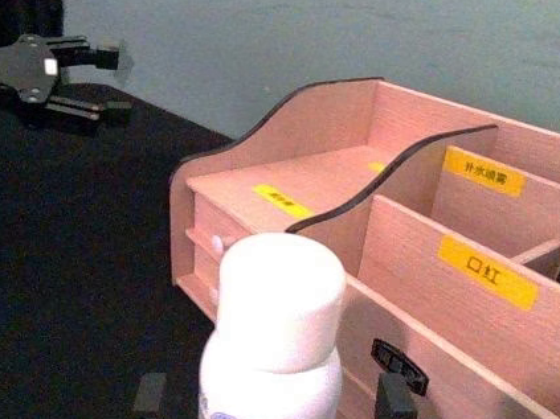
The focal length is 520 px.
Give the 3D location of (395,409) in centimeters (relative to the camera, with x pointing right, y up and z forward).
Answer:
(3.2, -5.6, 14.6)

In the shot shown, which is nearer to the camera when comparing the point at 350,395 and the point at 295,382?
the point at 295,382

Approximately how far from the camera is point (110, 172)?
556mm

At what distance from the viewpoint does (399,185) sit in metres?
0.306

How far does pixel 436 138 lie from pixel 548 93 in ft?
0.508

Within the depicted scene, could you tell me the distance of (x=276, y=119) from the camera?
0.374 m

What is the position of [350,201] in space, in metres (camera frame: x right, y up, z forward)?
(0.038, 0.004, 0.292)

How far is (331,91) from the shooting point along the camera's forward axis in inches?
15.62

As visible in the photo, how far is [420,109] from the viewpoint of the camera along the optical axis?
395 mm

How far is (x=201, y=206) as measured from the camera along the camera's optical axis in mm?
345

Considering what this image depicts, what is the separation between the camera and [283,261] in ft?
0.466

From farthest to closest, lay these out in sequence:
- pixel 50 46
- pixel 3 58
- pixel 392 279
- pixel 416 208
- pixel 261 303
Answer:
1. pixel 50 46
2. pixel 3 58
3. pixel 416 208
4. pixel 392 279
5. pixel 261 303

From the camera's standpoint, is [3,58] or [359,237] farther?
[3,58]

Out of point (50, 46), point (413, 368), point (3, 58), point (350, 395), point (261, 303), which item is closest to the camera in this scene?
point (261, 303)

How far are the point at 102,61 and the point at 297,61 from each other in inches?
9.03

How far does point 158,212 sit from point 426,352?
328 millimetres

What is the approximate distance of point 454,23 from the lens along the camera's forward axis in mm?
446

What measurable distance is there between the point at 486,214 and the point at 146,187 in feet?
1.115

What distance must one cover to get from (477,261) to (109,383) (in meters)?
0.206

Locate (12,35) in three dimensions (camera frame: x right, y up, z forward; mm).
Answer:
(-477, 312, 907)

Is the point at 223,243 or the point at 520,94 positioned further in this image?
the point at 520,94

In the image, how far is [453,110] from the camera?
0.372 m

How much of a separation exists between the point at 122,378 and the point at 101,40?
734 mm
